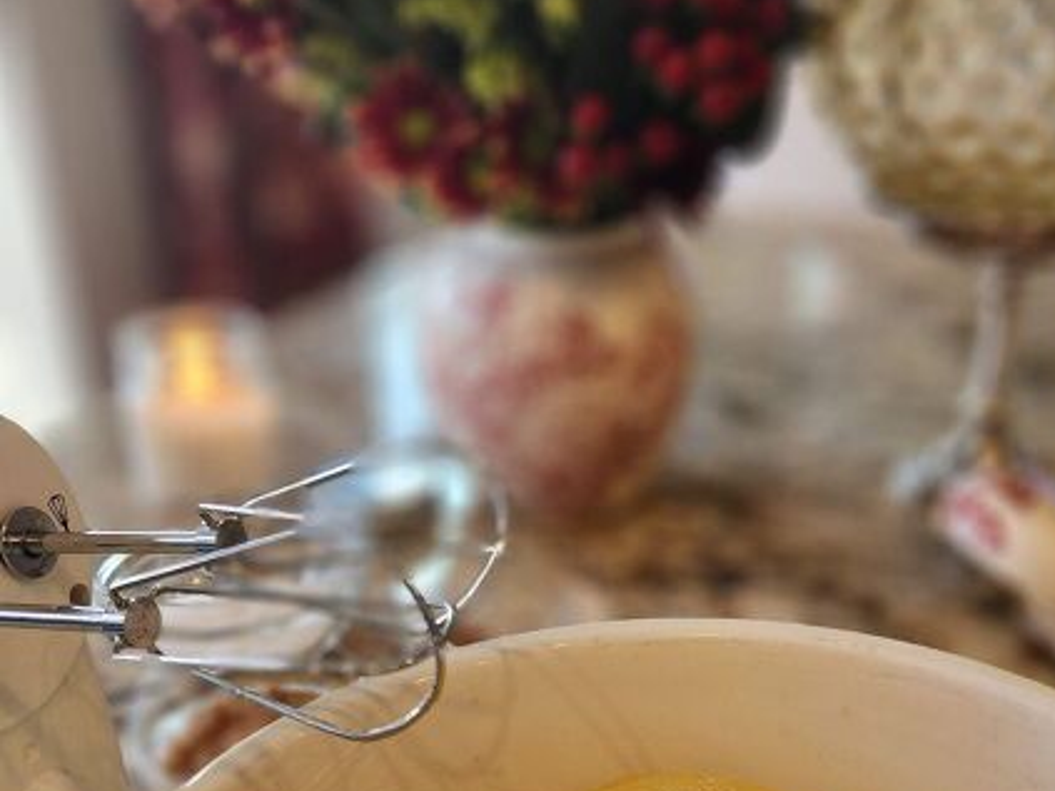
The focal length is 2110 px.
The estimated depth of the floral vase pattern from the camera is 0.866 metres.
To fit around the lit candle, the fingers should spread 0.071 metres.
The span of the floral vase pattern from edge to edge is 0.118 metres.
